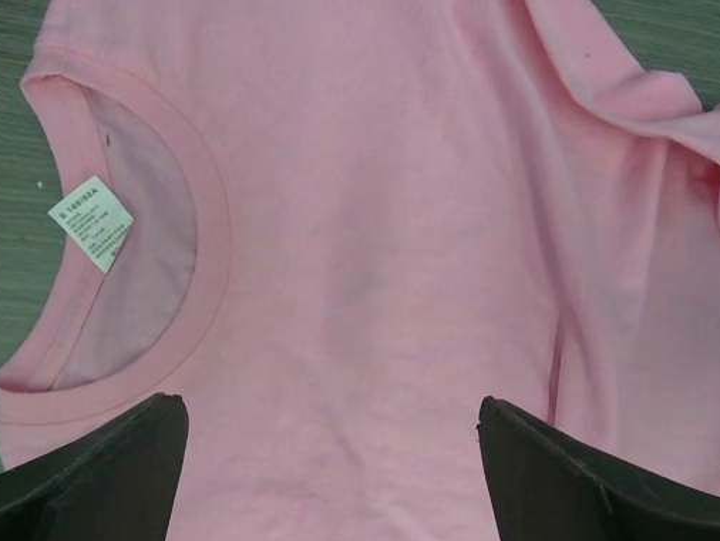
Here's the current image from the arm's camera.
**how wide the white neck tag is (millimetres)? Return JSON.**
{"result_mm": 36}

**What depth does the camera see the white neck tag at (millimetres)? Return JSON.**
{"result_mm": 285}

